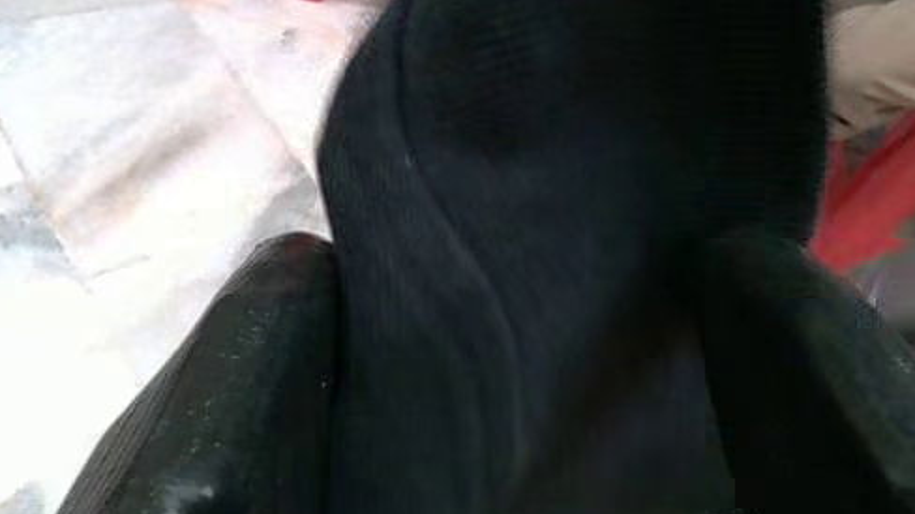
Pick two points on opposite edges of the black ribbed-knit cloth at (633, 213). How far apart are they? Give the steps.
Real span ≈ 6.3 cm
Edge pixels: (326, 199), (811, 222)
Apparent span = √((811 - 326)² + (222 - 199)²) = 486 px
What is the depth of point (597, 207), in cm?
9.2
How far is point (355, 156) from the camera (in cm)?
8.7
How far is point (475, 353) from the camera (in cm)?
8.3
